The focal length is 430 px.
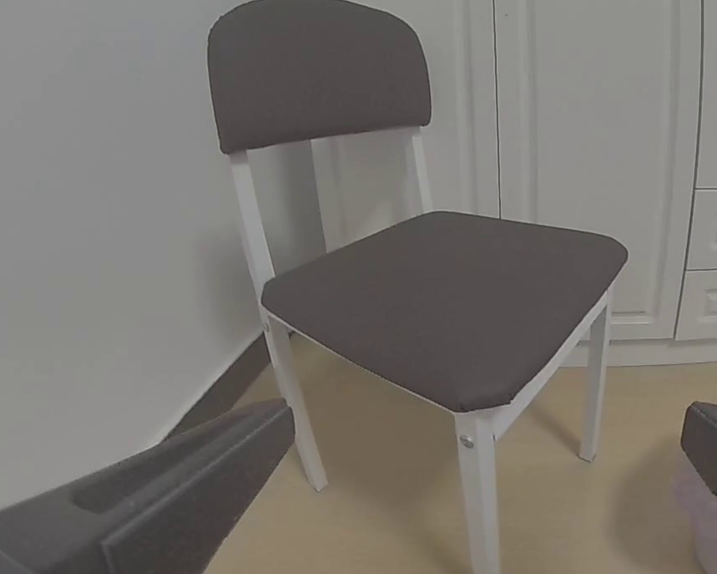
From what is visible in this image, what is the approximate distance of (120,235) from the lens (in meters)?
0.75

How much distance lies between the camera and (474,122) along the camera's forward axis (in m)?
0.76

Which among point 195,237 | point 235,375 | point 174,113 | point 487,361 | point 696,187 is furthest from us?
point 235,375

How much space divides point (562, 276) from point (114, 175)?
733mm

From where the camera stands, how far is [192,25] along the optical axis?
813 mm

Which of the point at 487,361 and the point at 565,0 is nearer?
the point at 487,361

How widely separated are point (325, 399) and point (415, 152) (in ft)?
1.97

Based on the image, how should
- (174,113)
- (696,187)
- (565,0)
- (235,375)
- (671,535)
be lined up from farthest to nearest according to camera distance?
(235,375) > (174,113) > (696,187) > (565,0) > (671,535)

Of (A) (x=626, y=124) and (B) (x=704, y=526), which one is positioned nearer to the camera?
(B) (x=704, y=526)

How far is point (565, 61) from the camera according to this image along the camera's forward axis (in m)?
0.64

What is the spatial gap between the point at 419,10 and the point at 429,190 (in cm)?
35.9

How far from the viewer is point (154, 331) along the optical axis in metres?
0.84

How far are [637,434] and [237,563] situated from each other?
75.1 centimetres

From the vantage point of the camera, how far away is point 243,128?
52.3 cm

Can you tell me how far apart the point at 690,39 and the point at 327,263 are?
74.4 cm

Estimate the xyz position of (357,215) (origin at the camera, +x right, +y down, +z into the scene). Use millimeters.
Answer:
(-4, -152, 944)

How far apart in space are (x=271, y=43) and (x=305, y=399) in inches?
30.51

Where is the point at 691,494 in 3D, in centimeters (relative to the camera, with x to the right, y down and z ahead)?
(38.2, 28.2, 41.7)

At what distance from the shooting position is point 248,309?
1.11 m

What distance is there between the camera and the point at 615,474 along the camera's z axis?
0.67 m

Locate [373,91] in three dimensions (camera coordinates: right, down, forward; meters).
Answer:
(0.013, -0.298, 0.630)

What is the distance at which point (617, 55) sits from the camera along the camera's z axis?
603 millimetres

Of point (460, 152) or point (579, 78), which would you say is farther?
point (460, 152)
